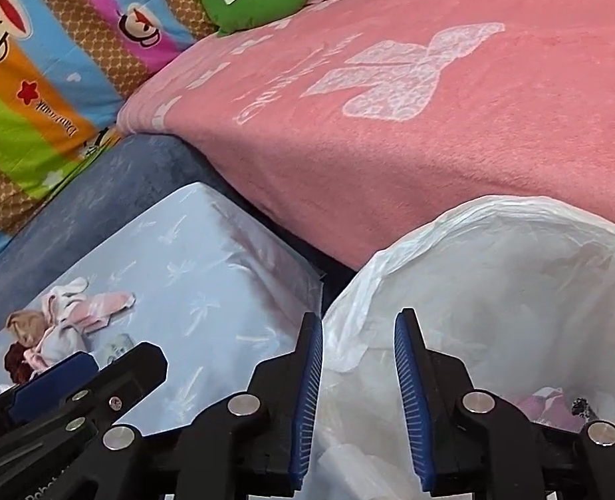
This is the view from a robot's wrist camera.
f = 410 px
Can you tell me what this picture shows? A black and blue gripper is held over a bin lined with a white plastic bag, next to a pink blanket with a butterfly design and a pale blue patterned surface with a small pile of fabric-like items on it.
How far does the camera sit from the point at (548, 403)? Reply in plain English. The point at (548, 403) sits about 32.6 cm away.
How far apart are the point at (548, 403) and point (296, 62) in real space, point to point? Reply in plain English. About 65.9 cm.
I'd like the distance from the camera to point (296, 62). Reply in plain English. It's about 69.3 cm away.
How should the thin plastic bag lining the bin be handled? Gently, so it doesn't tear.
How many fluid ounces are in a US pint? 16 fluid ounces
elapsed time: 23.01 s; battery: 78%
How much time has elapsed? The elapsed time is 23.01 s.
